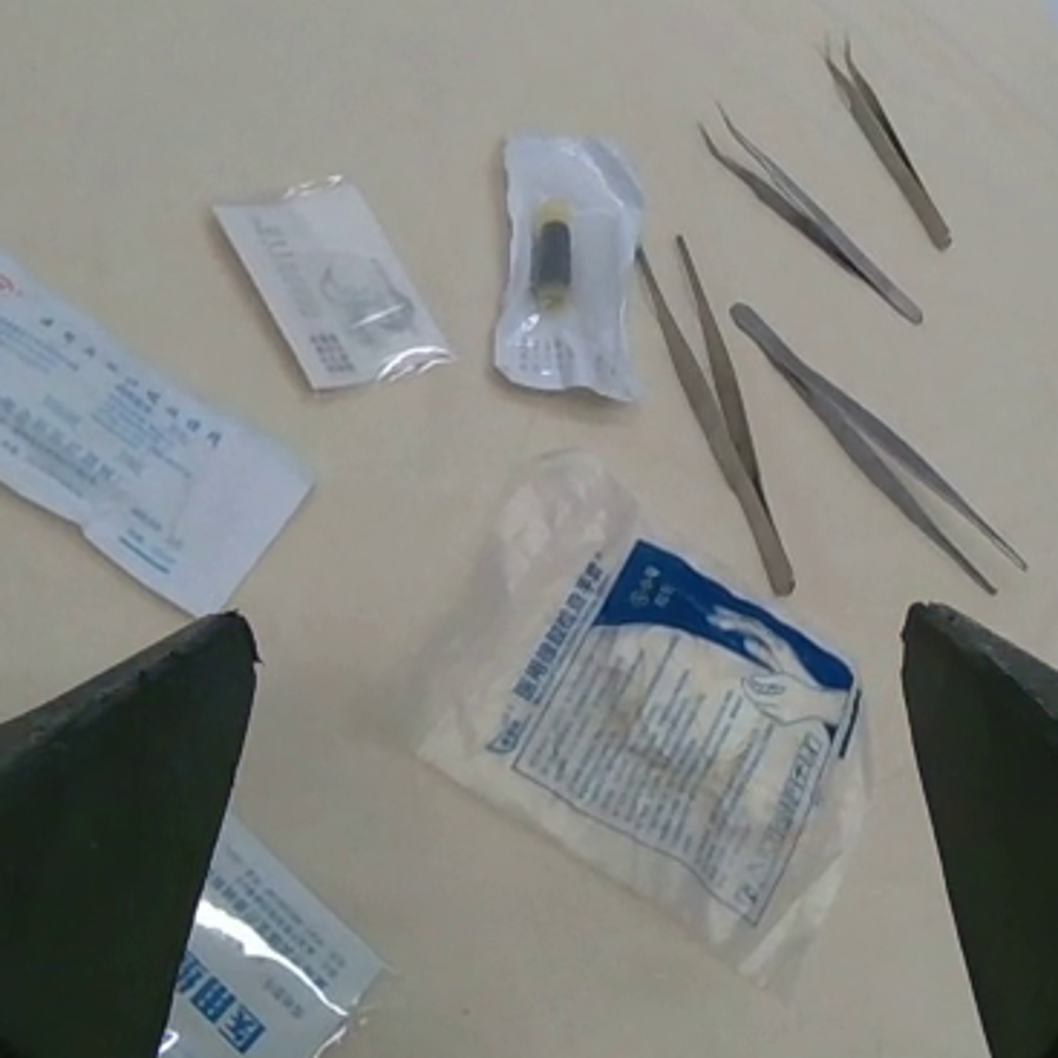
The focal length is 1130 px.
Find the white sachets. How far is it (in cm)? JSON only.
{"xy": [667, 707], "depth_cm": 30.1}
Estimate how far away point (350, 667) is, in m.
0.275
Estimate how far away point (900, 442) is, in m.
0.406
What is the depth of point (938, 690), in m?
0.132
